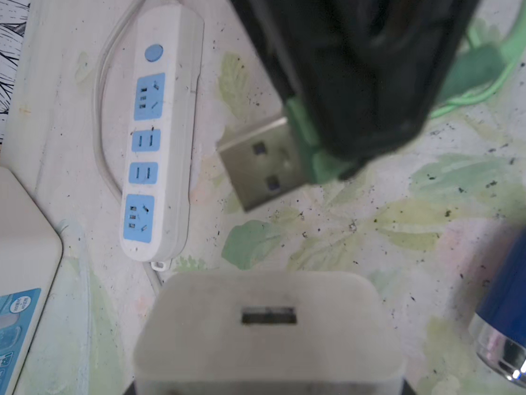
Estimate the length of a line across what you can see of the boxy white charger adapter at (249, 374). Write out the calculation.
True span: about 5.4 cm
Endpoints: (135, 374), (403, 374)
Span in the image = 403 - 135 = 268 px
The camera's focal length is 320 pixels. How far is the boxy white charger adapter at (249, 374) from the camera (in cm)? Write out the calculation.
Depth = focal length * true span / span in the image = 320 * 5.4 / 268 = 6.4 cm
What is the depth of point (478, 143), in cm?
16.4
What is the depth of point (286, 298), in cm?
8.3
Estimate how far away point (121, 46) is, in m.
0.33
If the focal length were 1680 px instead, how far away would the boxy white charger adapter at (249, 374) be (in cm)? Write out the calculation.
Depth = focal length * true span / span in the image = 1680 * 5.4 / 268 = 33.9 cm
